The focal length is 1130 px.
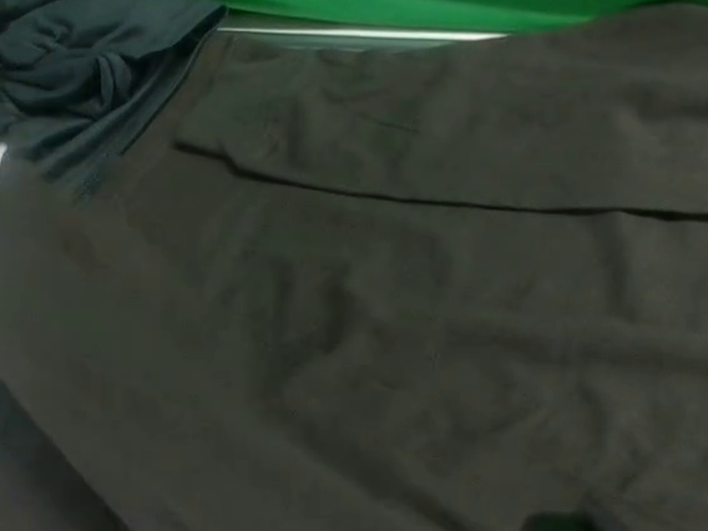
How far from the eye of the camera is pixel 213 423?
0.544m

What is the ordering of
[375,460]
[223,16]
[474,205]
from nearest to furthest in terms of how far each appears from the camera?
[375,460]
[474,205]
[223,16]

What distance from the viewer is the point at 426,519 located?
19.12 inches

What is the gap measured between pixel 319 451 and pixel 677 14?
0.340 m

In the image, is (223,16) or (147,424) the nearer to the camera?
(147,424)

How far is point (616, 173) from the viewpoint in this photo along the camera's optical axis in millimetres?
609

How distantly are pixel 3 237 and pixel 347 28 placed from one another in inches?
10.69

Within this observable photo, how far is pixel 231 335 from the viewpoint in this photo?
1.925ft

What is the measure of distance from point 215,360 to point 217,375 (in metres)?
0.011

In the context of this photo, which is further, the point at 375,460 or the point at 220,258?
the point at 220,258

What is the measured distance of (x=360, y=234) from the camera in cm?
62.3

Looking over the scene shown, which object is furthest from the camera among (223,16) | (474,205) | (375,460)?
(223,16)

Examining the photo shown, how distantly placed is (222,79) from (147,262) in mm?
171

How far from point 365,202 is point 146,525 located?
227 mm

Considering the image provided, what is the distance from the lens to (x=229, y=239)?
64.1 centimetres

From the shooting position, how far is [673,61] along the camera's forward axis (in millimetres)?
661

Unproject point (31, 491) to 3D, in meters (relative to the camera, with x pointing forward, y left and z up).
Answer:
(0.539, 0.157, -0.111)

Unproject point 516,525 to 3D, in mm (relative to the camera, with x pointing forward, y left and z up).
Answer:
(472, -67, -108)

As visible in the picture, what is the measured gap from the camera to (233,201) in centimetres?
66.5

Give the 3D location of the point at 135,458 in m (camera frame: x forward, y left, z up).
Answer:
(0.538, 0.106, -0.093)

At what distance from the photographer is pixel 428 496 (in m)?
0.492

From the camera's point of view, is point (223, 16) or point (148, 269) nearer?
point (148, 269)

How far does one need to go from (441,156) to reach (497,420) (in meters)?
0.191
